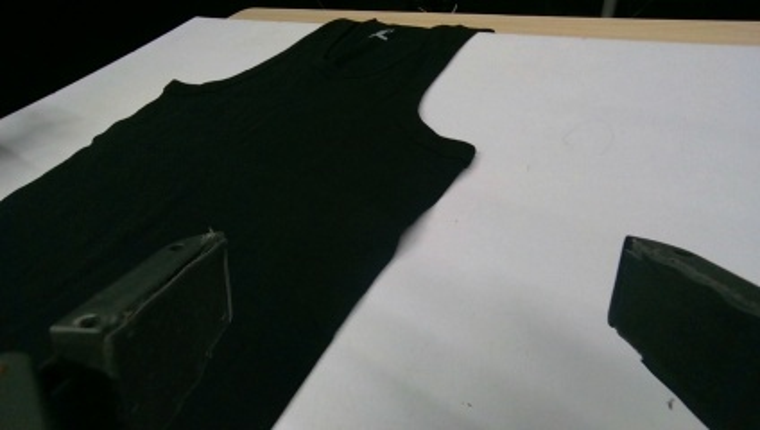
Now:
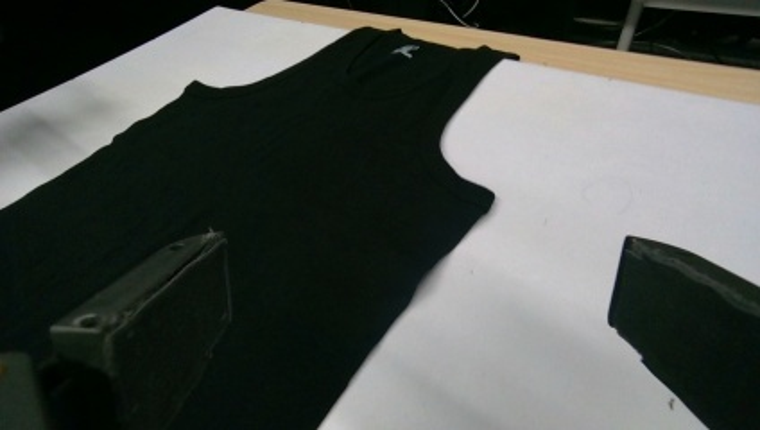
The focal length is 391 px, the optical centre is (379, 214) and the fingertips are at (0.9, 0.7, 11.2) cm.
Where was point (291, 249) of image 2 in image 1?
[272, 219]
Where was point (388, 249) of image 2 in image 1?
[369, 208]
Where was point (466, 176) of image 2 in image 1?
[446, 134]
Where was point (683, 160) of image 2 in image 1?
[663, 101]
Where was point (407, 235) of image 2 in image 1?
[389, 193]
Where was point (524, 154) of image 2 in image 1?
[503, 110]
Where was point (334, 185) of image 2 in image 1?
[313, 157]
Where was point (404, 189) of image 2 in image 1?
[384, 152]
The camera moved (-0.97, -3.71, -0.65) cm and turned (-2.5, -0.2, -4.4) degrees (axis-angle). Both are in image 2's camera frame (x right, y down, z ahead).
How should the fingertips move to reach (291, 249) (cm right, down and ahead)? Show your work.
Same point in image 1: (272, 219)
Lens distortion: small
Without the rotation = (272, 219) rotated by (2.5, 0.2, 4.4) degrees = (274, 194)
Shift in y = 194 - 249 = -55 px
Pixels from centre = 194 - 214 = -20 px
Depth = (focal length × move down - pixels from centre × move ahead) / shift = (391 × (-3.71) - (-20) × (-0.65)) / (-55) = (-1450.61 - 13) / (-55) = -1463.61 / (-55) = 26.6 cm
Right of the camera = (x - centre x) × depth / focal length = (291 - 379) × 26.6 / 391 = -6.0 cm
Down from the camera = (y - centre y) × depth / focal length = (249 - 214) × 26.6 / 391 = 2.4 cm
From the fingertips = (right, down, depth) - fingertips = (-6.0, 2.4, 26.6) - (0.9, 0.7, 11.2) = (-6.9, 1.7, 15.4) cm
If I closed now, would that point be between the fingertips? no
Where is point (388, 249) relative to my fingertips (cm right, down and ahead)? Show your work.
Same point in image 1: (369, 208)
Lens distortion: small
Without the rotation = (369, 208) rotated by (2.5, 0.2, 4.4) degrees = (371, 190)
Shift in y = 190 - 249 = -59 px
Pixels from centre = 190 - 214 = -24 px
Depth = (focal length × move down - pixels from centre × move ahead) / shift = (391 × (-3.71) - (-24) × (-0.65)) / (-59) = (-1450.61 - 15.6) / (-59) = -1466.21 / (-59) = 24.9 cm
Right of the camera = (x - centre x) × depth / focal length = (388 - 379) × 24.9 / 391 = 0.6 cm
Down from the camera = (y - centre y) × depth / focal length = (249 - 214) × 24.9 / 391 = 2.2 cm
From the fingertips = (right, down, depth) - fingertips = (0.6, 2.2, 24.9) - (0.9, 0.7, 11.2) = (-0.3, 1.5, 13.7) cm
If I closed now, would that point be between the fingertips? no
